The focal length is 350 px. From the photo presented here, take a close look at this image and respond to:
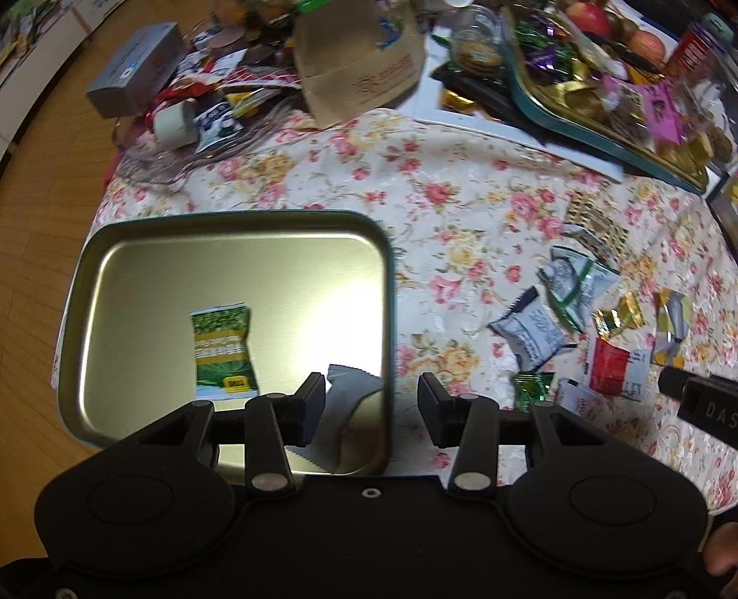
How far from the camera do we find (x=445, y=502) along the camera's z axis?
0.055 m

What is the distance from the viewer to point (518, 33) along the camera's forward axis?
0.243 meters

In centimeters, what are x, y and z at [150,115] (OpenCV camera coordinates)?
(-25.0, -20.7, 28.5)

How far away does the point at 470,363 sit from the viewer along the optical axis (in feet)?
0.834

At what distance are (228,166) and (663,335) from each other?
444 mm

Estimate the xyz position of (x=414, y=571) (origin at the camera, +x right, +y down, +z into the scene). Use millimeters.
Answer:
(6, 41, 40)

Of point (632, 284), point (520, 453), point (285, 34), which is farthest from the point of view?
point (285, 34)

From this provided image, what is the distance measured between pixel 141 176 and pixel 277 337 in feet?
0.724

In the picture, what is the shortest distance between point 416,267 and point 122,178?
33.5cm

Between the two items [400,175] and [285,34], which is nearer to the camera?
[400,175]

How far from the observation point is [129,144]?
0.294 meters

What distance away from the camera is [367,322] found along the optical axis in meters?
0.262

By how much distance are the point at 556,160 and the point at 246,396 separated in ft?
1.129

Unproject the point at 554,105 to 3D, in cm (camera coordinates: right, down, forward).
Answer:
(16.1, -17.2, 23.7)

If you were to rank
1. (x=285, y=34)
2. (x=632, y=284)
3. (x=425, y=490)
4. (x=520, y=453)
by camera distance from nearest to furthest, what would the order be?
1. (x=425, y=490)
2. (x=520, y=453)
3. (x=632, y=284)
4. (x=285, y=34)

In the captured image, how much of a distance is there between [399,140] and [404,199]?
52 mm

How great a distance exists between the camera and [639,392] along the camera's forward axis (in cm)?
23.4

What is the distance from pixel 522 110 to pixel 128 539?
0.358 metres

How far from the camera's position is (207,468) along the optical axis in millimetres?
59

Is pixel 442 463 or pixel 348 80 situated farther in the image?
pixel 348 80

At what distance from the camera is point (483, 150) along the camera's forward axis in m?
0.274

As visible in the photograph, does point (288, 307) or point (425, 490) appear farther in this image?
point (288, 307)

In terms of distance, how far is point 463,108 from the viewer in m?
0.290
